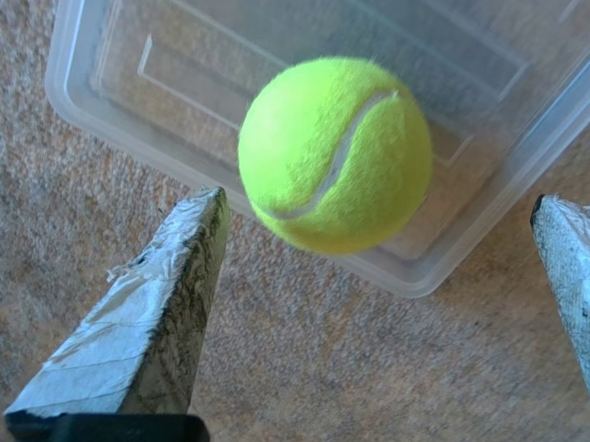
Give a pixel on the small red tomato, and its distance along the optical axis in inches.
The camera can't see the small red tomato from here.
Of the spot at pixel (520, 147) and the tennis ball @ (335, 154), which lies nearer to the camera?
The tennis ball @ (335, 154).
